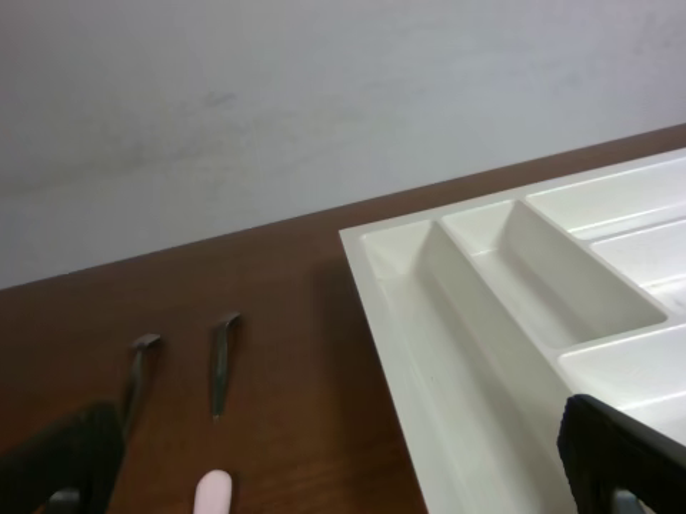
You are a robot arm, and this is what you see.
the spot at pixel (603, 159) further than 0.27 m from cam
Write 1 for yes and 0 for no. 1
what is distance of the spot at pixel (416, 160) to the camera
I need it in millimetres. 625 mm.
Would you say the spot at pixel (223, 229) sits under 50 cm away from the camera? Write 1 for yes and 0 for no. 0
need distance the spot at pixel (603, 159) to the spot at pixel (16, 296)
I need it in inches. They're about 30.3 in apart.
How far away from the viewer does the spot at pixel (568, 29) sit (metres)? I'd say 0.583 m.
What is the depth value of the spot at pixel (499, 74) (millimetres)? About 593 mm from the camera.
